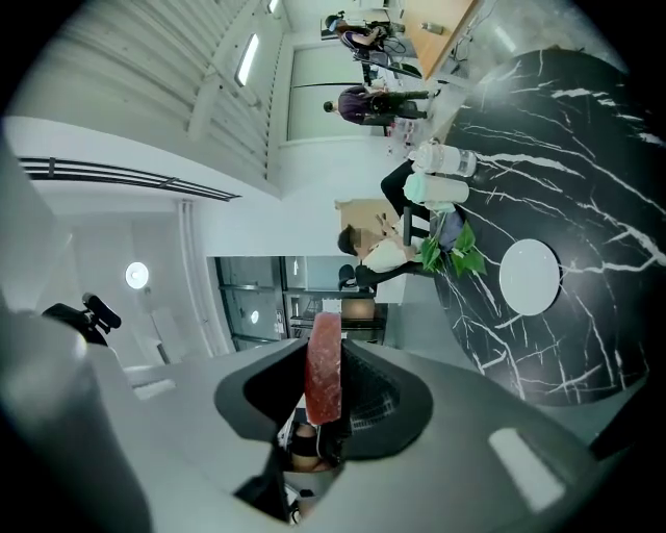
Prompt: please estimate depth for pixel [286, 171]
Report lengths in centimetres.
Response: Close to 290.1 cm.

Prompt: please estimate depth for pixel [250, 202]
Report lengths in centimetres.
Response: Close to 308.0 cm.

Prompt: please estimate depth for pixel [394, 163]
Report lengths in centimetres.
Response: Close to 267.9 cm.

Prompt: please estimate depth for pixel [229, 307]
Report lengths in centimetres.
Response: Close to 419.3 cm.

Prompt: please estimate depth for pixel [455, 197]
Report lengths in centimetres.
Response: Close to 39.4 cm.

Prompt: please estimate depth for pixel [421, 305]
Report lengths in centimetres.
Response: Close to 198.8 cm.

